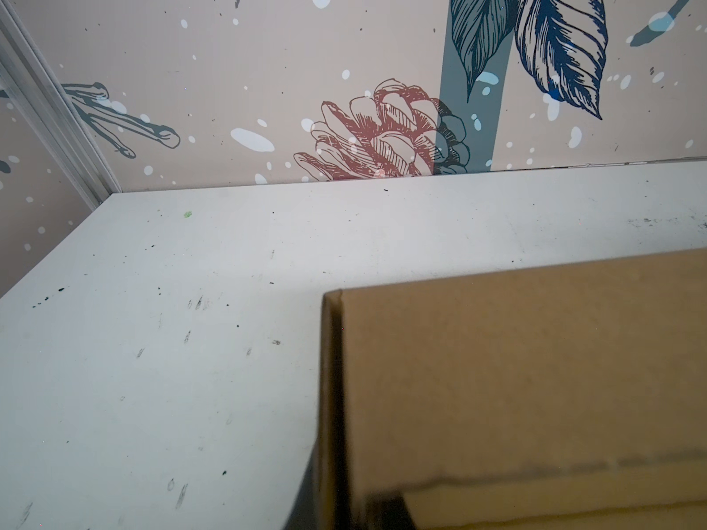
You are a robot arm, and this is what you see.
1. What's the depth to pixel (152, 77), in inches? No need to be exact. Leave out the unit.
16
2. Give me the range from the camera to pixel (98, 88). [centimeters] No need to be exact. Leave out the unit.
41
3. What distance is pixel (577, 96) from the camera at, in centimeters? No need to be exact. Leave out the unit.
41
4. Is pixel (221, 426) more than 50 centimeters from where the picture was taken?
No.
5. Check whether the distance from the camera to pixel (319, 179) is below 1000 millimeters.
Yes.
